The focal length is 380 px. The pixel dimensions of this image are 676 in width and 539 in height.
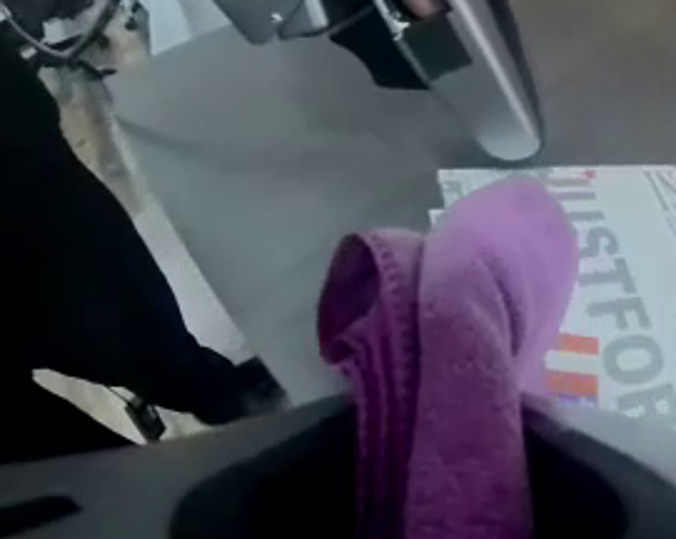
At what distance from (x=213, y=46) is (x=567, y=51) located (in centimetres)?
34.2

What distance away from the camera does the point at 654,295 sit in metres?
0.131

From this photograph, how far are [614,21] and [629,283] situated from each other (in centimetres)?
41.3

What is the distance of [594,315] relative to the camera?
13.2 centimetres

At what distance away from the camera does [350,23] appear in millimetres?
149

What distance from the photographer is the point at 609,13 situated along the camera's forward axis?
0.327 metres

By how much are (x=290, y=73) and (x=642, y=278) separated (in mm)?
281

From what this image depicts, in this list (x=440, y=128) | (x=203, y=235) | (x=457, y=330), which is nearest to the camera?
(x=457, y=330)

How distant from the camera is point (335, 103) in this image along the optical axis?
0.259 metres

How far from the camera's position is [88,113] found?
148.5 cm

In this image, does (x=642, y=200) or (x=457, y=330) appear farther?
(x=642, y=200)

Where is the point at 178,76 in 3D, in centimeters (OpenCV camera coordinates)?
(-14.2, -15.6, 29.5)

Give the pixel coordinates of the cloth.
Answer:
(452, 380)

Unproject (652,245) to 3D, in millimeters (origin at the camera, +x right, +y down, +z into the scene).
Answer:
(150, -7, 142)

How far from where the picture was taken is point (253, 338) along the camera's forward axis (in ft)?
0.600

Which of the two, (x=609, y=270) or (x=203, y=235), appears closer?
(x=609, y=270)

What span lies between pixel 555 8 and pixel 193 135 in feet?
1.380

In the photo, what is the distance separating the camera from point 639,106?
0.237 meters
